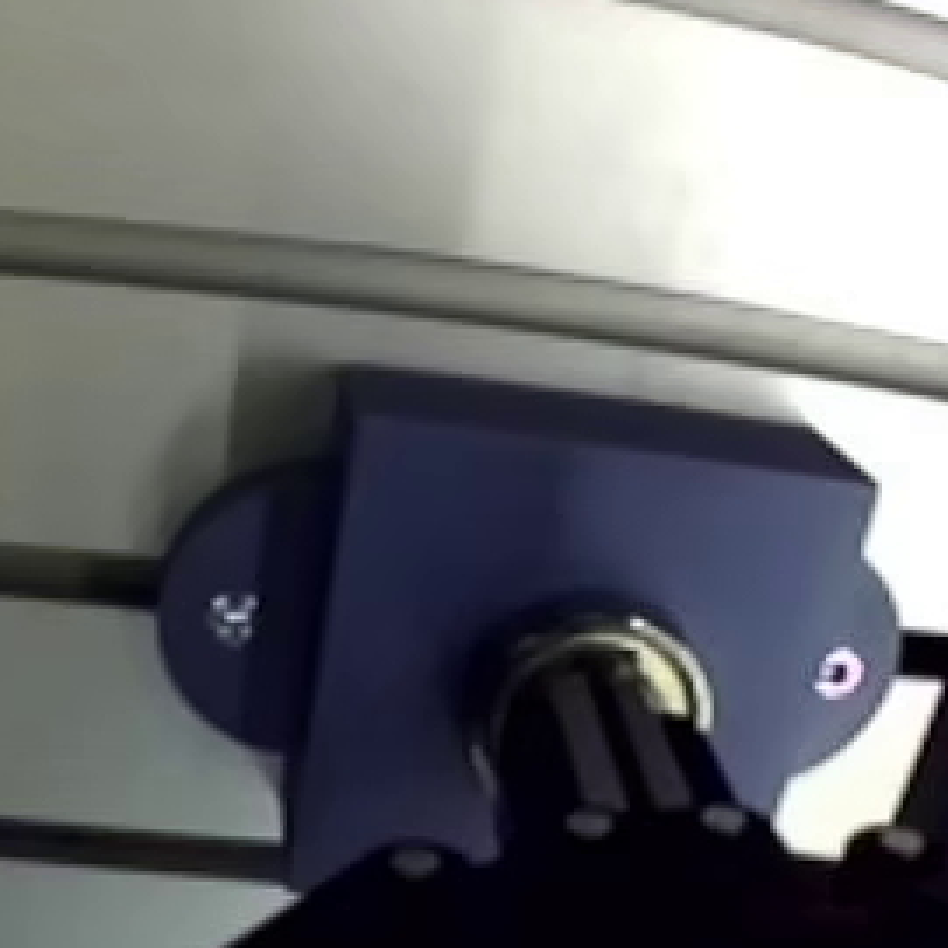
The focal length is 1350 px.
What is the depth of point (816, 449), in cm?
18.7
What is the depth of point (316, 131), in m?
0.175
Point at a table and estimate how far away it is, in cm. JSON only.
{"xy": [278, 145], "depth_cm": 17.5}
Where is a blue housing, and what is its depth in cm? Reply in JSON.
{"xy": [404, 578], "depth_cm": 17.7}
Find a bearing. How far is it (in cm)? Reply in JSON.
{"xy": [662, 659], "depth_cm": 17.6}
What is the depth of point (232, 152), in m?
0.175
